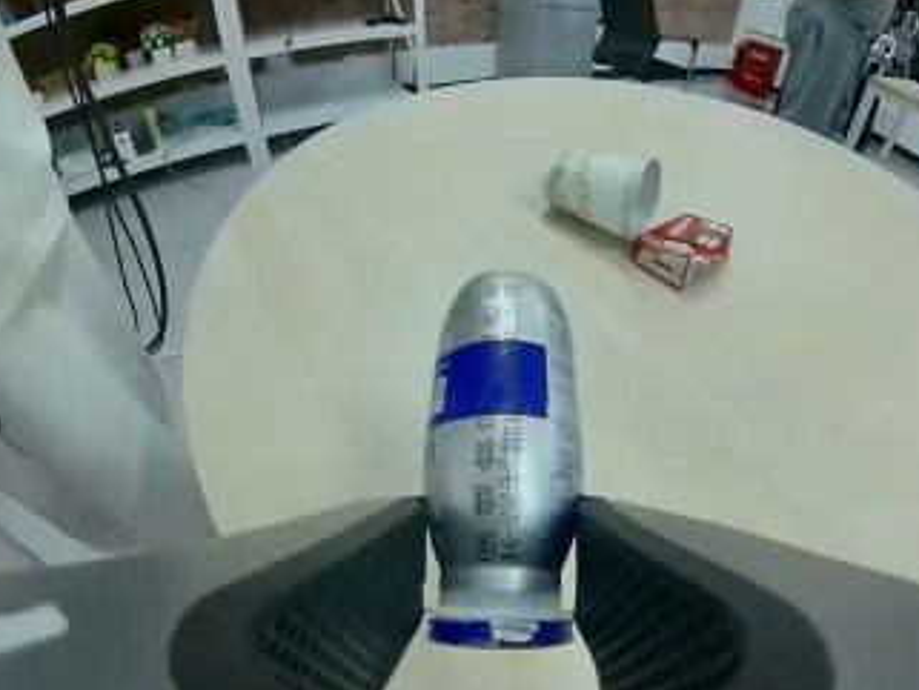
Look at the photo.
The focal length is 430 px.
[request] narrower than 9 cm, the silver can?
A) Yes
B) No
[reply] A
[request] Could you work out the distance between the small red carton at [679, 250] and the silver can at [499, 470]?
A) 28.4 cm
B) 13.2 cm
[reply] A
